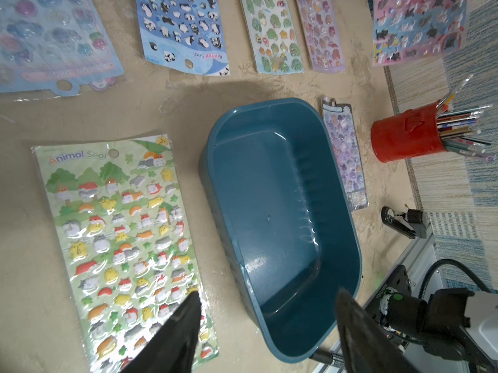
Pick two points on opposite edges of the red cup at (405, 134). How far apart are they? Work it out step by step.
Real size ≈ 8.3 cm
Opposite edges: (401, 113), (410, 157)
Size in pixels = √((410 - 401)² + (157 - 113)²) = 45 px
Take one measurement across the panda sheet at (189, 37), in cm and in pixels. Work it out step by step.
Real size ≈ 9.3 cm
Opposite edges: (141, 37), (223, 37)
Size in pixels = 223 - 141 = 82 px
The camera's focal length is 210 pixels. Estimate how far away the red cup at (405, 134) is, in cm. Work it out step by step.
Distance = focal length × real size / size in pixels = 210 × 8.3 / 45 = 38.7 cm
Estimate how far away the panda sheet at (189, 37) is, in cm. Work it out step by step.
Distance = focal length × real size / size in pixels = 210 × 9.3 / 82 = 23.8 cm
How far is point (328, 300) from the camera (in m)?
0.27
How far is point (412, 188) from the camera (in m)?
0.56
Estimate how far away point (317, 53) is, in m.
0.37
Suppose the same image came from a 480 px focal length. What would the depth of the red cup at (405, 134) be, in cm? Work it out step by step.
Distance = focal length × real size / size in pixels = 480 × 8.3 / 45 = 88.5 cm
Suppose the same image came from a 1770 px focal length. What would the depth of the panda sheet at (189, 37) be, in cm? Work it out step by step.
Distance = focal length × real size / size in pixels = 1770 × 9.3 / 82 = 200.7 cm
